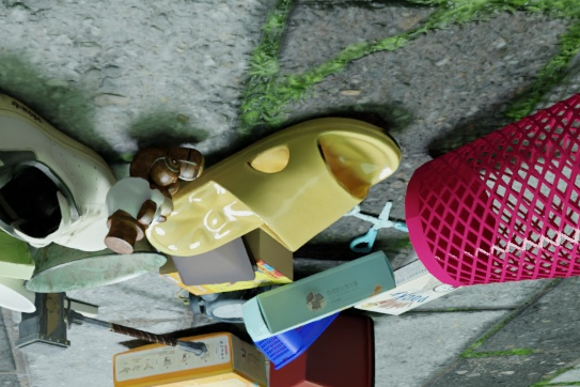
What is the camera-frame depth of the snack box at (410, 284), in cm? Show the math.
Edge pixels: (354, 306), (455, 288)
Physical span across the line of sight ≈ 13.5 cm
Span in pixels = √((455 − 354)² + (306 − 288)²) = 103 px
Focal length ≈ 980 px
Distance from the camera = focal length × physical span ÷ span in pixels = 980 × 13.5 ÷ 103 = 128.4 cm
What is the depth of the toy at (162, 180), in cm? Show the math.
Edge pixels: (191, 148), (108, 248)
Physical span across the line of sight ≈ 11.8 cm
Span in pixels = √((191 − 108)² + (248 − 148)²) = 130 px
Distance from the camera = focal length × physical span ÷ span in pixels = 980 × 11.8 ÷ 130 = 89.0 cm
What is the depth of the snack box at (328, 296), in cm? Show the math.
Edge pixels: (245, 321), (392, 269)
Physical span across the line of sight ≈ 18.6 cm
Span in pixels = √((392 − 245)² + (321 − 269)²) = 156 px
Distance from the camera = focal length × physical span ÷ span in pixels = 980 × 18.6 ÷ 156 = 116.8 cm
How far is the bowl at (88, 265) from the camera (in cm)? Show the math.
Edge pixels: (34, 268), (166, 262)
Physical span across the line of sight ≈ 14.4 cm
Span in pixels = √((166 − 34)² + (268 − 262)²) = 132 px
Distance from the camera = focal length × physical span ÷ span in pixels = 980 × 14.4 ÷ 132 = 106.9 cm
